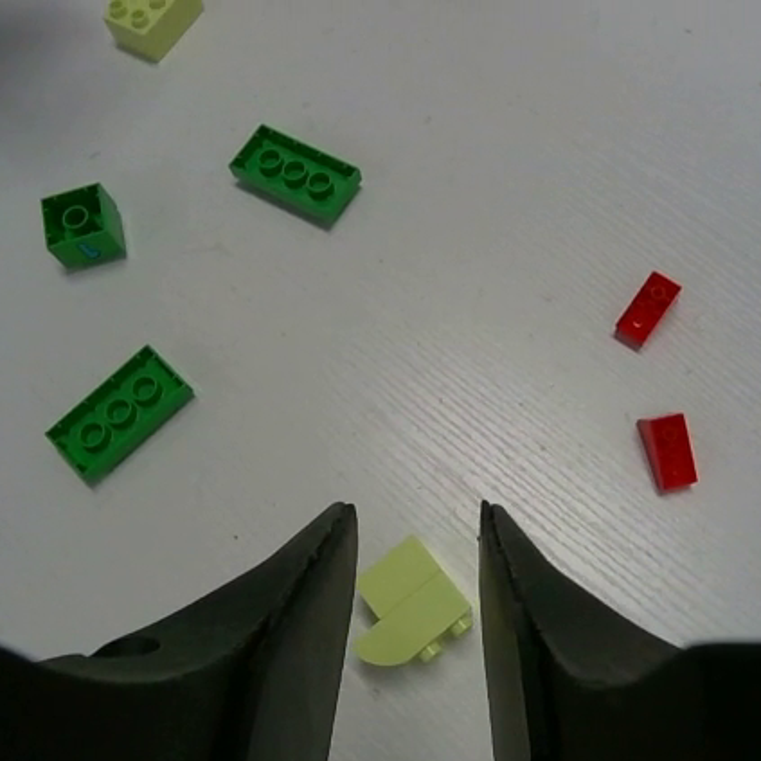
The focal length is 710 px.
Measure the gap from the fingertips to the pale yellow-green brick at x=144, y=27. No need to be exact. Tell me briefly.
approx 394 millimetres
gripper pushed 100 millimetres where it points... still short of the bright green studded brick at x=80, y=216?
yes
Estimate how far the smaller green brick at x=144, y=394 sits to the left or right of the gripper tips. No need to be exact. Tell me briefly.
Best guess: 141 millimetres left.
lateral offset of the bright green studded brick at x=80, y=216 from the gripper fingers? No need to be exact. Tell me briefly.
Something like 186 millimetres left.
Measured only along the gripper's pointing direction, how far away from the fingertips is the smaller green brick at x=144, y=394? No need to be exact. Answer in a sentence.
That'd be 150 millimetres.
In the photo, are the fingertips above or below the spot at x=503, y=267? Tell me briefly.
The fingertips appear below the spot at x=503, y=267 in the photo.
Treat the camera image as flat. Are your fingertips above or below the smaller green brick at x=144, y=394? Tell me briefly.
In the camera image, the fingertips are below the smaller green brick at x=144, y=394.
